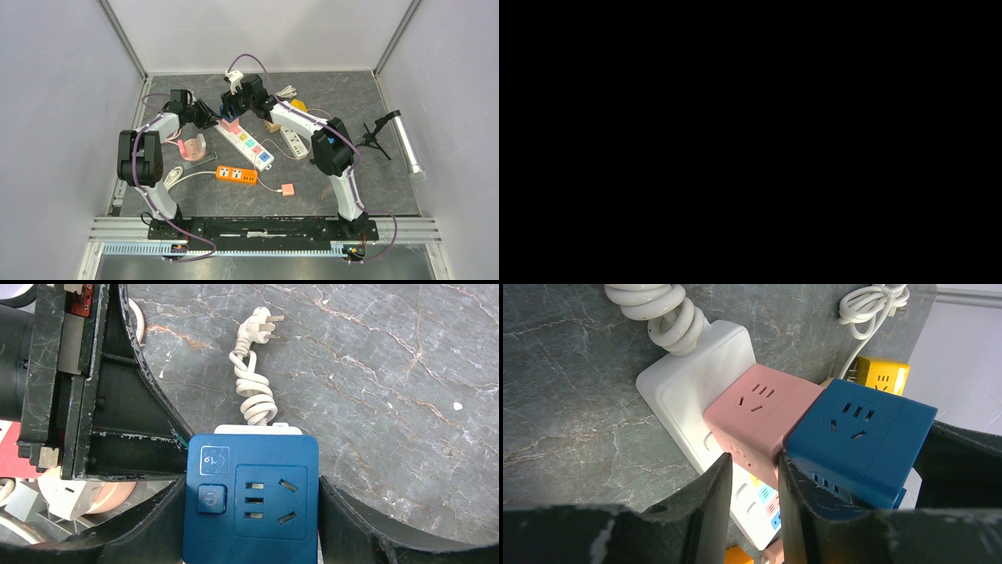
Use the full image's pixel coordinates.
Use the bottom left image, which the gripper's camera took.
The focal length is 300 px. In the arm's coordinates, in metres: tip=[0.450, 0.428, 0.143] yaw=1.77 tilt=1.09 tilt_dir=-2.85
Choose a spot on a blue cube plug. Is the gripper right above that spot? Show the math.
Blue cube plug: at (252, 502)
Spot straight below the gripper: (253, 481)
Gap right in the picture ≈ 0.003 m
Gap up in the picture ≈ -0.011 m
Picture right, in the arm's axes = (cos(yaw), sin(yaw)) = (cos(1.77), sin(1.77)) = (-0.198, 0.980)
Picture up, in the arm's axes = (-sin(yaw), cos(yaw)) = (-0.980, -0.198)
Move = gap right * picture right + gap up * picture up = 0.003 * (-0.198, 0.980) + (-0.011) * (-0.980, -0.198) = (0.010, 0.005) m
Target = tip + move = (0.450, 0.428) + (0.010, 0.005) = (0.460, 0.433) m
Distance to move = sqrt(0.010^2 + 0.005^2) = 0.011 m
Lined up (within 0.02 m)? 0.011 < 0.02, so yes
